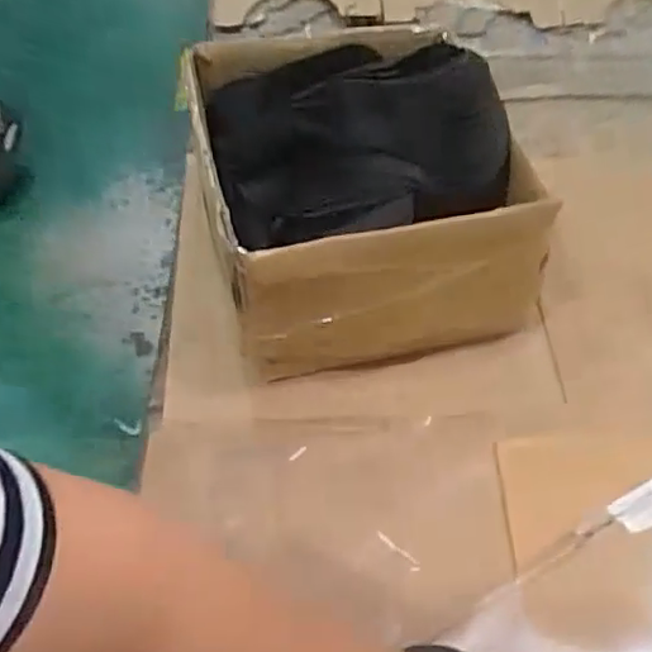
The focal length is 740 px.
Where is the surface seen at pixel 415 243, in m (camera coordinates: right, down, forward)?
(0.073, -0.062, 0.570)

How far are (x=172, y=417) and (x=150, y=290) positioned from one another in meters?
1.183

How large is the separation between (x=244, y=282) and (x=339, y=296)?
0.254ft

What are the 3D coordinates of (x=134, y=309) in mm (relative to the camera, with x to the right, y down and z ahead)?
(-425, -30, 1758)

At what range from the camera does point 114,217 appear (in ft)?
6.444

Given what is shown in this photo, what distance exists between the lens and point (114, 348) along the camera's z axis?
5.466 feet

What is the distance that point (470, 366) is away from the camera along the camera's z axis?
26.15 inches

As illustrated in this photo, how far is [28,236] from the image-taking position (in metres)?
2.023

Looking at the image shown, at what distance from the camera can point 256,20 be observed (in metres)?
1.042

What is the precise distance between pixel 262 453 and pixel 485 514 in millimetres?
189

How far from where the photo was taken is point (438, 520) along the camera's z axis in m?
0.572

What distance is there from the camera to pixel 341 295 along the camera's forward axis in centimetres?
59.2

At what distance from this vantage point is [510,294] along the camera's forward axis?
2.044 feet

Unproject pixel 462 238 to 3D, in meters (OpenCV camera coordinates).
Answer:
(0.111, -0.067, 0.576)

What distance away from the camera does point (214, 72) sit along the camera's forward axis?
2.495 ft

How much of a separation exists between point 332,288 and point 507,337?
0.639ft
